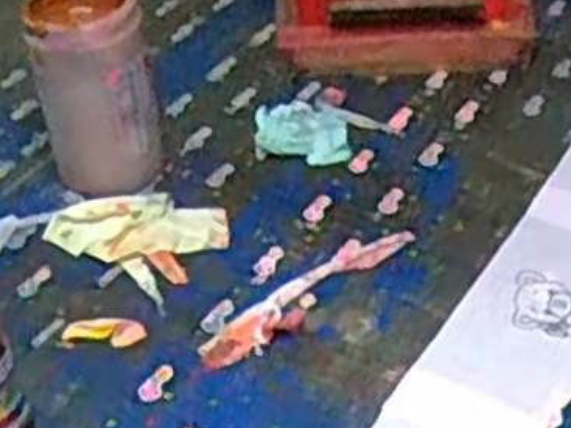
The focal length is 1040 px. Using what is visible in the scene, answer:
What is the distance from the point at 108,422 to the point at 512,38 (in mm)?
546

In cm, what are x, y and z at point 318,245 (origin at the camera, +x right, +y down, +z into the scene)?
(2.7, 2.5, 84.1)

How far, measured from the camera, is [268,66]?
1025 mm

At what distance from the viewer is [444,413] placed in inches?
27.54

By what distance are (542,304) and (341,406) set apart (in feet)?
0.58

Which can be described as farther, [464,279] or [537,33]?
[537,33]

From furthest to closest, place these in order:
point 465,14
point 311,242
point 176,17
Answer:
1. point 176,17
2. point 465,14
3. point 311,242

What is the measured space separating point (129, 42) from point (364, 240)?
0.795 feet

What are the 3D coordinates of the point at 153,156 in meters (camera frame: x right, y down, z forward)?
(-0.115, -0.050, 0.908)

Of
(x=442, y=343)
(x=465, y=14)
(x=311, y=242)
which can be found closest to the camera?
(x=442, y=343)

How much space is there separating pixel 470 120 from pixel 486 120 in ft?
0.05

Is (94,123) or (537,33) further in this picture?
(537,33)

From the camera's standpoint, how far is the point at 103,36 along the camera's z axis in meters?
0.80

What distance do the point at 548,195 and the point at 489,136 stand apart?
100 mm

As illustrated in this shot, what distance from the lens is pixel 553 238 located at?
0.83m

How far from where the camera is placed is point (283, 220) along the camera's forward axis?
86.3 centimetres

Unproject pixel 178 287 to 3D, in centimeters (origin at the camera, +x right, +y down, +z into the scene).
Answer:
(-8.3, 5.7, 80.5)

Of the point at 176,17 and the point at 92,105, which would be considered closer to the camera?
the point at 92,105

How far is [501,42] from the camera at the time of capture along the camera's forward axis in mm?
1003

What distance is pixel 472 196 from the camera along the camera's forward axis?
880mm

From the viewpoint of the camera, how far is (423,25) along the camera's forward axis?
1.00 meters

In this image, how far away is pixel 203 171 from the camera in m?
0.93

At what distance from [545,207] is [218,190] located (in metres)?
0.28
